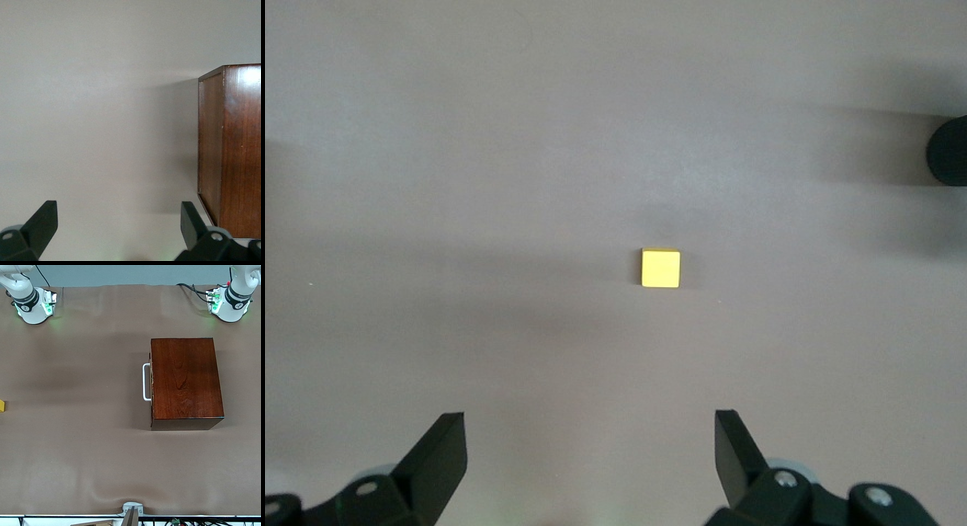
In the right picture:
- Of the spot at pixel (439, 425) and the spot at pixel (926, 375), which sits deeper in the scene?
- The spot at pixel (926, 375).
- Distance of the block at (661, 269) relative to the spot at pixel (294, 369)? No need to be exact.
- Approximately 23 inches.
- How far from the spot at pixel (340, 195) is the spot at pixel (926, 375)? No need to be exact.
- Approximately 36 inches.
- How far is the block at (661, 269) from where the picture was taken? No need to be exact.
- Approximately 23 inches.
